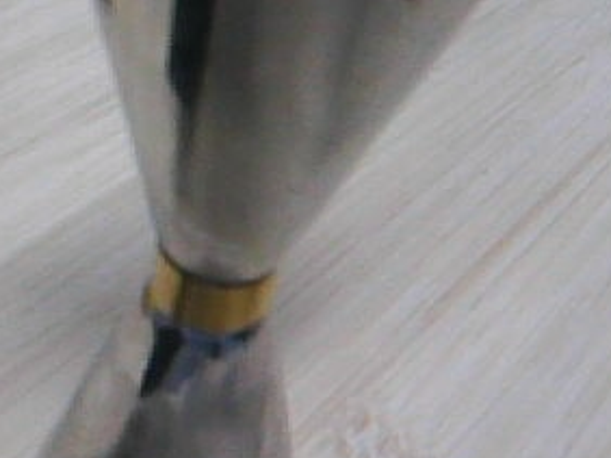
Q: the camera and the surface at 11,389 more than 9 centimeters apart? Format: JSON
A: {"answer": true}
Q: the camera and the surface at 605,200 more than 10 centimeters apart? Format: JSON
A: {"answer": true}
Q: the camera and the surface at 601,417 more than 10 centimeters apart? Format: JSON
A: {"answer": true}
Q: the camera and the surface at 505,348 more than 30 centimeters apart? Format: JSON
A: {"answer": false}
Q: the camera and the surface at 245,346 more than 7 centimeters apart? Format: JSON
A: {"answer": true}
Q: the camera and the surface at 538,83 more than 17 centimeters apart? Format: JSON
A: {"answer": true}
